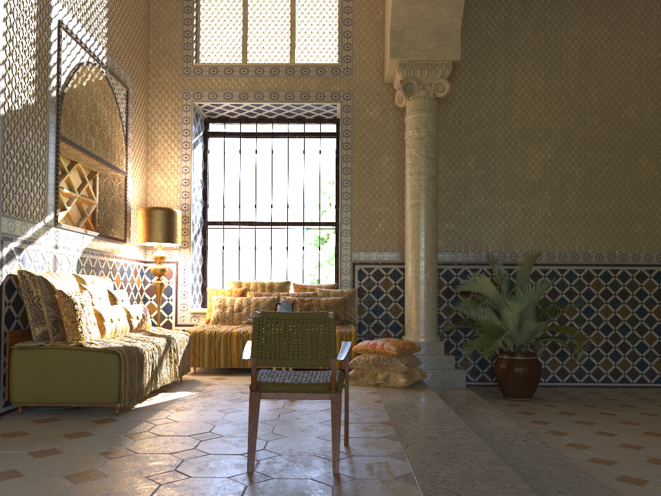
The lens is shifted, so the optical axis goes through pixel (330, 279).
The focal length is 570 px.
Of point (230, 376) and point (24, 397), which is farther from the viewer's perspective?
point (230, 376)

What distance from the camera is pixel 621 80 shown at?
1081cm

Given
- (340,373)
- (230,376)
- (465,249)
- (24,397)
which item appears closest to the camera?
(340,373)

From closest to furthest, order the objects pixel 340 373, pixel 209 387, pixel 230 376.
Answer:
pixel 340 373
pixel 209 387
pixel 230 376

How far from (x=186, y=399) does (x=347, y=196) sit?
5.20 meters

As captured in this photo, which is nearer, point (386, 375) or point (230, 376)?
point (386, 375)

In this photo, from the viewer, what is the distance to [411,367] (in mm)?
8773

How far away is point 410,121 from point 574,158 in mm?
3332

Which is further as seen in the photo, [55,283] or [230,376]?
[230,376]

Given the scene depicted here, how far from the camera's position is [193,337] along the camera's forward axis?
9.45m

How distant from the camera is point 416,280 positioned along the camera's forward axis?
32.4 feet

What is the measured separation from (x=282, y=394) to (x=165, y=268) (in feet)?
20.0

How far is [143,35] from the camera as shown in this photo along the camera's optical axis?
10.6m

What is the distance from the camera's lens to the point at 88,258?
328 inches

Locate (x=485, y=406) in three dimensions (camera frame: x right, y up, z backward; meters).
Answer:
(2.12, -1.74, -7.84)

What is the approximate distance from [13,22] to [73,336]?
11.6 feet

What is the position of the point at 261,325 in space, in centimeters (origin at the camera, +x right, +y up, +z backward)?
(-53, -35, -435)

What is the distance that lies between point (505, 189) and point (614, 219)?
2133 mm

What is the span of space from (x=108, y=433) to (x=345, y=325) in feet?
17.1

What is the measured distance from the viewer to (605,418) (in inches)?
314

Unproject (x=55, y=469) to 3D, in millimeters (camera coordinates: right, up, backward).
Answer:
(-2080, -1433, -4329)

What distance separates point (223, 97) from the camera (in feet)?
35.7

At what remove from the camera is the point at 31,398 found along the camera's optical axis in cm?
615
